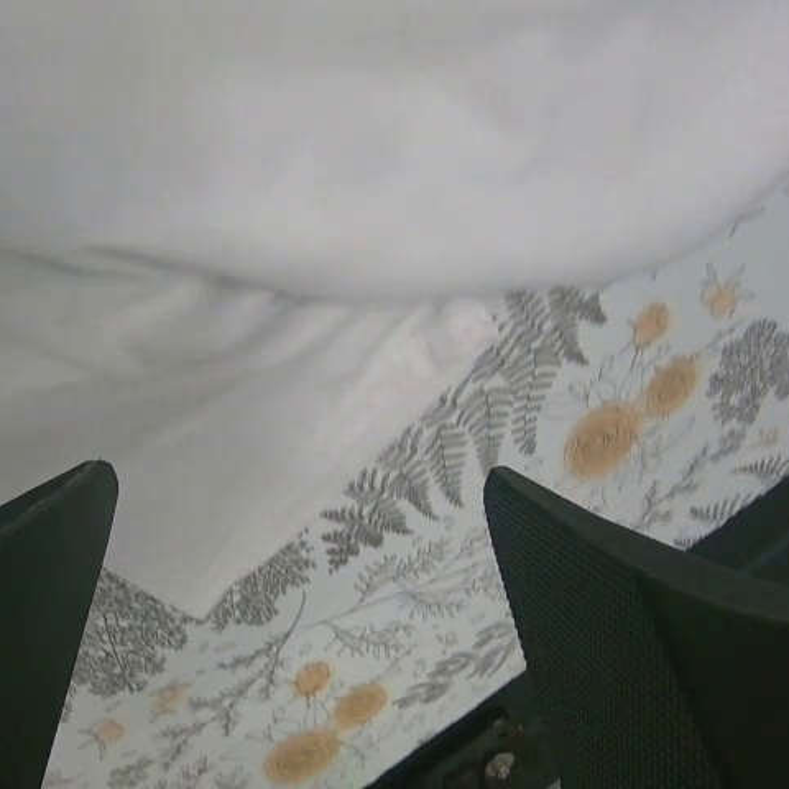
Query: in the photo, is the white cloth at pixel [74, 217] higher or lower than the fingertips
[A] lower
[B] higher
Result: [B] higher
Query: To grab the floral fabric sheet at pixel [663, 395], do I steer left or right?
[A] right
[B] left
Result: [A] right
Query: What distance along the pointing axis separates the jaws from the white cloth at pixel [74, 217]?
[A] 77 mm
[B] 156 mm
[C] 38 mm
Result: [A] 77 mm
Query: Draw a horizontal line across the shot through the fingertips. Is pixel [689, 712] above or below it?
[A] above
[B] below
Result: [B] below
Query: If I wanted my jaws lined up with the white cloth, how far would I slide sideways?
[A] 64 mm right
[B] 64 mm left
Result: [B] 64 mm left
